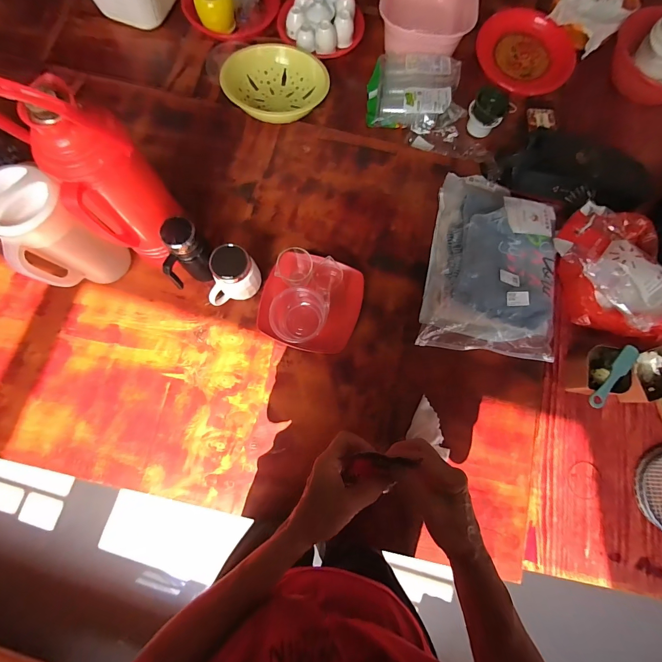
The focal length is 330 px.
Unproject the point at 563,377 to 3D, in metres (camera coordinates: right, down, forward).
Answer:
(0.494, 0.100, 0.702)

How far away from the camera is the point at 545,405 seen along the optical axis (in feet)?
2.300

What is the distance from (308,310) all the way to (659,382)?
29.27 inches

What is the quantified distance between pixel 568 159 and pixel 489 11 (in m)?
0.556

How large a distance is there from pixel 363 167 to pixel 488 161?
290 mm

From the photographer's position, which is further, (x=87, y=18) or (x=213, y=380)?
(x=87, y=18)

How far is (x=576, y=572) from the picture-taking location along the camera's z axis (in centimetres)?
64.3

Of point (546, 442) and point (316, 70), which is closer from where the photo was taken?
point (546, 442)

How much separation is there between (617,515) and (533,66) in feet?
3.594

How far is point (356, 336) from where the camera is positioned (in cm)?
71.3

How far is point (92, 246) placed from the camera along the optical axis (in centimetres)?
66.7

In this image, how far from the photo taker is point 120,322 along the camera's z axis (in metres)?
0.716

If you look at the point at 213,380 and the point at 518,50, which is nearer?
the point at 213,380

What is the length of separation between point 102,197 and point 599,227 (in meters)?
0.984

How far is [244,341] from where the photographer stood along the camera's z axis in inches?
28.15

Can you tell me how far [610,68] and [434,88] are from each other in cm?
50.0

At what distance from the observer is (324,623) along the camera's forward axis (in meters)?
0.277

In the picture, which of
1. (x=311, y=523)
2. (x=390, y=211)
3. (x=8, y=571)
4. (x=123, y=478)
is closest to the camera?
(x=311, y=523)

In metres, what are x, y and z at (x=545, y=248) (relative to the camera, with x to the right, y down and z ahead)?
(0.471, -0.180, 0.737)

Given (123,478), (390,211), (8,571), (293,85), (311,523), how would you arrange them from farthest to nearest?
1. (8,571)
2. (293,85)
3. (390,211)
4. (123,478)
5. (311,523)

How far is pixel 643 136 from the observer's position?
88.4 cm

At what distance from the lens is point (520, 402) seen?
700 millimetres

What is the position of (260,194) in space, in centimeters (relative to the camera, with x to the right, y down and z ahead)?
(-16.6, -32.0, 79.7)
